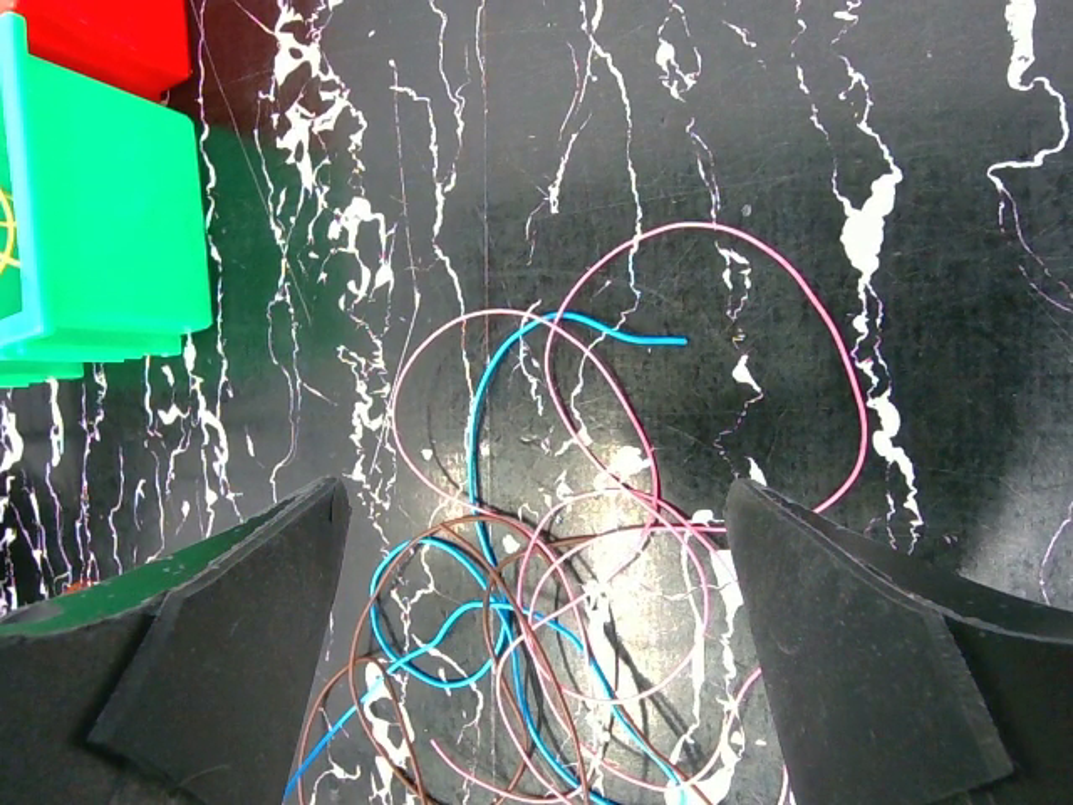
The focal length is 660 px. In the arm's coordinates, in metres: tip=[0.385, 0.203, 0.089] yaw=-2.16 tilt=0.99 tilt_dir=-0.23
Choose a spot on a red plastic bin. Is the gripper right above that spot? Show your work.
Red plastic bin: at (124, 42)
Spot straight below the gripper: (647, 473)
Gap right in the image ≈ -0.218 m
Gap up in the image ≈ 0.185 m
Image right, in the arm's axes = (cos(yaw), sin(yaw)) = (cos(-2.16), sin(-2.16)) = (-0.556, -0.831)
Image up, in the arm's axes = (-sin(yaw), cos(yaw)) = (0.831, -0.556)
Move = gap right · image right + gap up · image up = -0.218 · (-0.556, -0.831) + 0.185 · (0.831, -0.556) = (0.275, 0.078) m
Goal = tip + move = (0.385, 0.203) + (0.275, 0.078) = (0.660, 0.281) m
Length of the move = √(0.275² + 0.078²) = 0.286 m
Lined up (within 0.02 m)? 0.286 ≥ 0.02, so no
